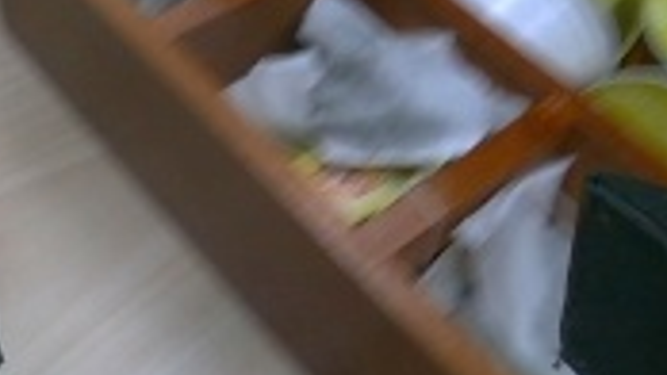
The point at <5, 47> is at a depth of twenty-two centimetres.
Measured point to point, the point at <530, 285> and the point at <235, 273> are six centimetres apart.
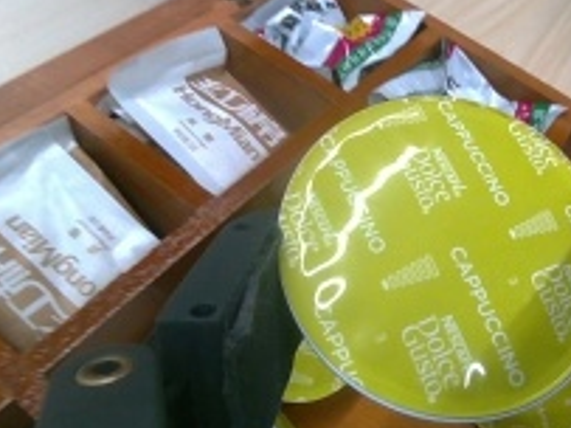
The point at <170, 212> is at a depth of nineteen centimetres.
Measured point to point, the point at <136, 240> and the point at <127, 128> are four centimetres apart.
